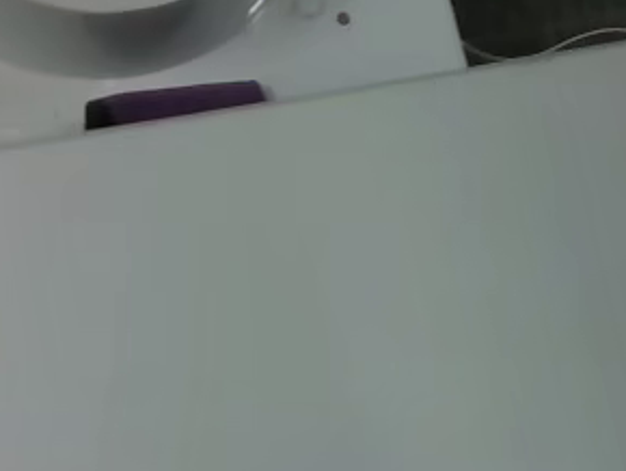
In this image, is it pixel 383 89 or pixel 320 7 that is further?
pixel 320 7

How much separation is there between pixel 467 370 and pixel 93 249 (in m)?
0.065

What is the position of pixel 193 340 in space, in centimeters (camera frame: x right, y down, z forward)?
(-1.9, 1.7, 21.2)

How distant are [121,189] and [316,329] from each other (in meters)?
0.039

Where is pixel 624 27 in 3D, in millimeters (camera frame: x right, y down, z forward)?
(260, -173, 1097)

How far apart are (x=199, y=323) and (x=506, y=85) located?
0.069m

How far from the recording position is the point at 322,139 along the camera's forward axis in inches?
8.85

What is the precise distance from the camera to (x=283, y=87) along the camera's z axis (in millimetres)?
756

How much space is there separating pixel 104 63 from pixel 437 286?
0.520 m

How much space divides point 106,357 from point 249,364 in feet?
0.074

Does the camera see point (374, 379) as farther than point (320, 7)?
No

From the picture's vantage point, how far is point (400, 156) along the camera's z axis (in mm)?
226

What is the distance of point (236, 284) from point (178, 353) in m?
0.015

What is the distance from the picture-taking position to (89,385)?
20.7 cm

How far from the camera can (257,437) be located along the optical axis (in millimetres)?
209

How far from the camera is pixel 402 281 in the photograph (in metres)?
0.220

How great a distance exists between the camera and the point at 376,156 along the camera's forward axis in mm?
225

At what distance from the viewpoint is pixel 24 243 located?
0.212m

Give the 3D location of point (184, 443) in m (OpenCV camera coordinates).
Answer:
(-0.020, 0.033, 0.207)

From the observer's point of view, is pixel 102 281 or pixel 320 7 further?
pixel 320 7

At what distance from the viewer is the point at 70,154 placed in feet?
0.713
